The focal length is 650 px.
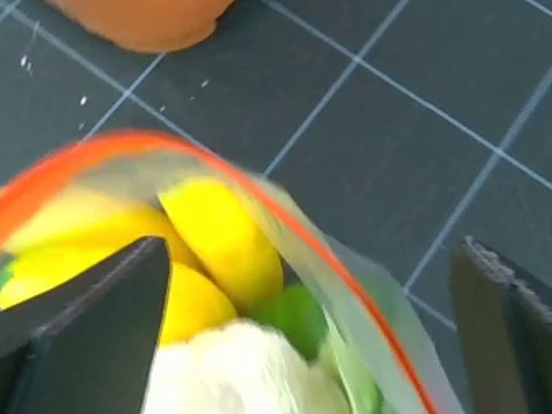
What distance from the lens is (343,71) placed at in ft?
1.356

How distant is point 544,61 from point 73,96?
0.307 m

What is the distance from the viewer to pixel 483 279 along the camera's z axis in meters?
0.126

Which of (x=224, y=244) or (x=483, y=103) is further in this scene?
(x=483, y=103)

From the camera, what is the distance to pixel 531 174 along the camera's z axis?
0.392 metres

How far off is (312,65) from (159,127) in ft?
0.347

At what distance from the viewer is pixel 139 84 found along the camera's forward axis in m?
0.416

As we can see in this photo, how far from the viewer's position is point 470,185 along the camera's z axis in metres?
0.391

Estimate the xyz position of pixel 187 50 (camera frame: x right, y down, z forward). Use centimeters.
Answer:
(-5.8, -10.2, 42.1)

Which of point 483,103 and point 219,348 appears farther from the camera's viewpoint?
point 483,103

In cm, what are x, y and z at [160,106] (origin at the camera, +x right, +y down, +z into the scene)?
(-7.3, -6.4, 41.2)

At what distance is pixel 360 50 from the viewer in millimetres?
417

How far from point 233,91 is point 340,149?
3.08 inches

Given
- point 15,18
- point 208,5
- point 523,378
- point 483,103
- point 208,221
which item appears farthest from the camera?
point 15,18

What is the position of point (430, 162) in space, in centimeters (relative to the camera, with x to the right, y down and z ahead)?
(9.7, -2.8, 39.6)

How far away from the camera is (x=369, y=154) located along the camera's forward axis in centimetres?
39.9

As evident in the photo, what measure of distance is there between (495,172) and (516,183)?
0.58 inches

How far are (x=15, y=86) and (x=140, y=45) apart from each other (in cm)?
8.5

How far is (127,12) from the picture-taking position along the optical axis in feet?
1.165

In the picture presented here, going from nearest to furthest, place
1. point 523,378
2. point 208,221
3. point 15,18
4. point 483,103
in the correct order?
1. point 523,378
2. point 208,221
3. point 483,103
4. point 15,18

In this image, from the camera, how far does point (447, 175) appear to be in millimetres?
393

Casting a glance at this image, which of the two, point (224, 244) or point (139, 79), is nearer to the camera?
point (224, 244)

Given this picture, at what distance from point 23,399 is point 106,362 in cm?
2.9
